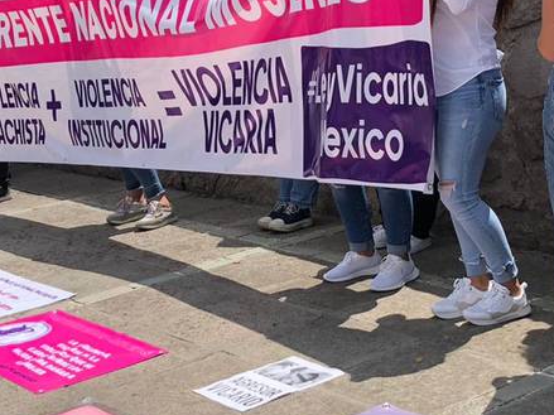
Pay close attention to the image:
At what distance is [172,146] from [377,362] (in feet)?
9.08

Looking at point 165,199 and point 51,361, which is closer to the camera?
point 51,361

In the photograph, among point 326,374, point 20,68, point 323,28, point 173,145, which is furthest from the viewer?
point 20,68

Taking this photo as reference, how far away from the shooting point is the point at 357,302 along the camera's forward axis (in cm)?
549

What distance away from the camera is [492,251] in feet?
16.1

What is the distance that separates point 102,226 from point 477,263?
343 centimetres

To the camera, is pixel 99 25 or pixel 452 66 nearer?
pixel 452 66

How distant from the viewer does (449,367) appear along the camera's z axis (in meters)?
4.49

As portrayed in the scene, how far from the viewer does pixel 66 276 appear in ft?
21.4

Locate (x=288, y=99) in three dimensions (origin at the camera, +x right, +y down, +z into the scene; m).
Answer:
(0.06, -0.57, 5.91)

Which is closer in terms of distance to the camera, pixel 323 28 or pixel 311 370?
pixel 311 370

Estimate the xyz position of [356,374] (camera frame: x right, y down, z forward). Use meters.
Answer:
(0.32, 0.66, 4.53)

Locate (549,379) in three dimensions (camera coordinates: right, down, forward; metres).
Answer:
(1.04, 0.65, 4.26)

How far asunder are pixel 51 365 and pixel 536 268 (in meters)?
2.43

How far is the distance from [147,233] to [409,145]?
8.96 feet

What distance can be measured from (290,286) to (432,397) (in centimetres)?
176

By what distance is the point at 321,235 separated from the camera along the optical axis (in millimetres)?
6903

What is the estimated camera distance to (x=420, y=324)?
16.6ft

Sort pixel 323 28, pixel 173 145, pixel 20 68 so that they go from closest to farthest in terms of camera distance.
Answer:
pixel 323 28 < pixel 173 145 < pixel 20 68

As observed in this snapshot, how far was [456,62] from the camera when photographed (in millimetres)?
4887

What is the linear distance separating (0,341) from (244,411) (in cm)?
165

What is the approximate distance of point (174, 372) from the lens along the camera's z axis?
4.79 meters

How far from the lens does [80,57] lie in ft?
25.2
